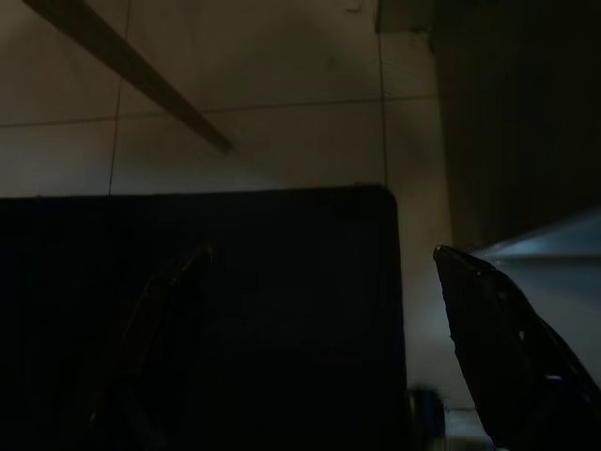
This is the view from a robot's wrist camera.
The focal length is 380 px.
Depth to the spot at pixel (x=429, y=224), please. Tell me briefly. Maybe 67.5 cm.
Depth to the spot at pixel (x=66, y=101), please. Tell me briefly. Maybe 84.6 cm.
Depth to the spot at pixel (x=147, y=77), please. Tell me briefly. Maybe 50.2 cm.
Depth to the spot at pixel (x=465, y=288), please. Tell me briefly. Maybe 9.3 cm.
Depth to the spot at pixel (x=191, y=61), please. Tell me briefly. Maybe 83.5 cm.
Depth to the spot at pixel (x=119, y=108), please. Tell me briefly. Maybe 82.7 cm.
